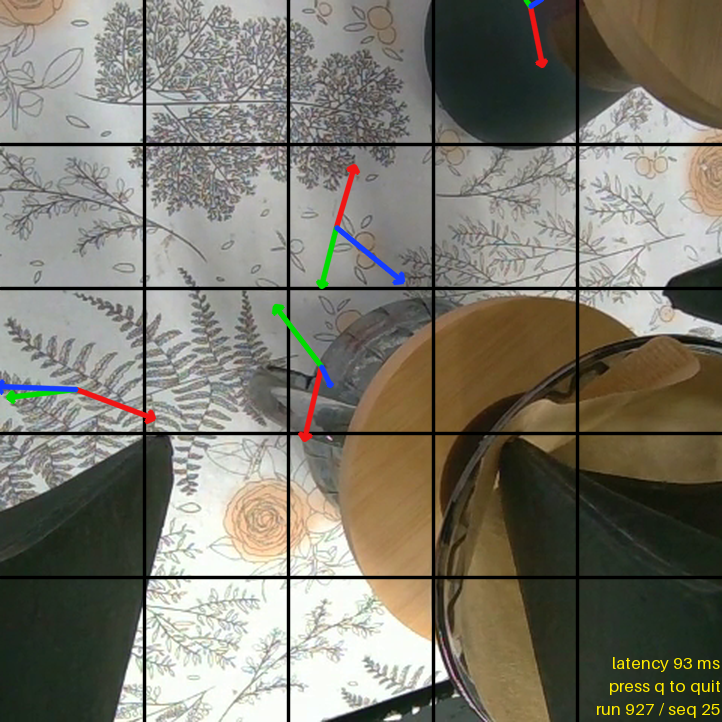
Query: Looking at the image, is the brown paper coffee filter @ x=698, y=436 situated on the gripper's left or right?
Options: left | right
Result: right
